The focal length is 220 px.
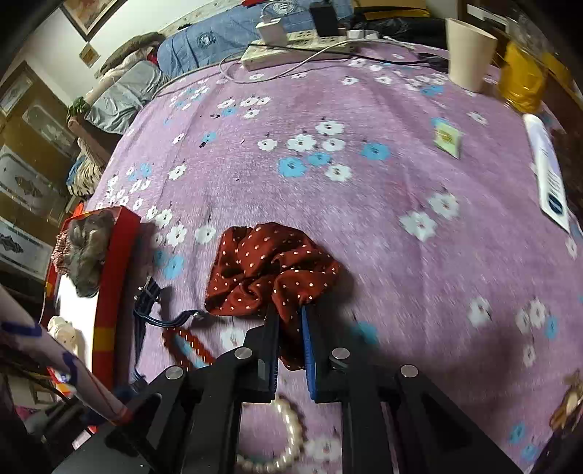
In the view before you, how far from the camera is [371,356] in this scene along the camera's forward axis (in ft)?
0.407

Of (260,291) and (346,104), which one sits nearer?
(260,291)

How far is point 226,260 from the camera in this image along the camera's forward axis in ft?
0.471

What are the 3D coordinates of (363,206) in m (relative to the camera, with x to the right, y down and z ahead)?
(0.057, -0.034, 0.160)

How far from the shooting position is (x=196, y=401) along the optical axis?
0.209 ft

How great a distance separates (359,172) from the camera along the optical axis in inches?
6.73

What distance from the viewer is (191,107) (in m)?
0.303

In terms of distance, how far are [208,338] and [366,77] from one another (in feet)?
1.128

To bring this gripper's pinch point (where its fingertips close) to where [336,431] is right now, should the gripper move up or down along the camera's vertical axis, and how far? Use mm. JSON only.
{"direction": "down", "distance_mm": 82}

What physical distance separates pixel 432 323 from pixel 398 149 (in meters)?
0.147

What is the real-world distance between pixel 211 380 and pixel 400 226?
0.149 metres

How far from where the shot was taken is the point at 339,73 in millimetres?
231

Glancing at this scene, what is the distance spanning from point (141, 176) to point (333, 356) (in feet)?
1.105

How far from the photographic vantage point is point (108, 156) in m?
1.182

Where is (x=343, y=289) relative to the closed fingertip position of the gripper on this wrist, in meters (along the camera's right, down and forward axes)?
(0.036, -0.012, 0.015)

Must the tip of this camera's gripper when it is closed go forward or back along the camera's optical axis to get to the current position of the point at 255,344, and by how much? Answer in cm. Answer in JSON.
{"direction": "back", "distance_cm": 3.9}

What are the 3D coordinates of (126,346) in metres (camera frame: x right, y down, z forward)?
(-0.169, 0.099, 0.174)

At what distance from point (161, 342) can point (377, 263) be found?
189mm

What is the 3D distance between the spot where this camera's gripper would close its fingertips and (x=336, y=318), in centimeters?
3.3

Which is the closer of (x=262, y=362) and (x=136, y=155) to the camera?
(x=262, y=362)

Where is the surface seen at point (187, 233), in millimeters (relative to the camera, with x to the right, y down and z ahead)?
(-95, -17, 197)

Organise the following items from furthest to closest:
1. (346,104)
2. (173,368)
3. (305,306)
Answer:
(346,104) → (305,306) → (173,368)

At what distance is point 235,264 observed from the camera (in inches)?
5.63

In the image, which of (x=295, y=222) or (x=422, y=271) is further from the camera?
(x=295, y=222)

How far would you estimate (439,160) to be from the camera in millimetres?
153

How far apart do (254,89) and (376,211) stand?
26.4 cm

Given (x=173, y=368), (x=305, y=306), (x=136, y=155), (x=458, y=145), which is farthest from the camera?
(x=136, y=155)
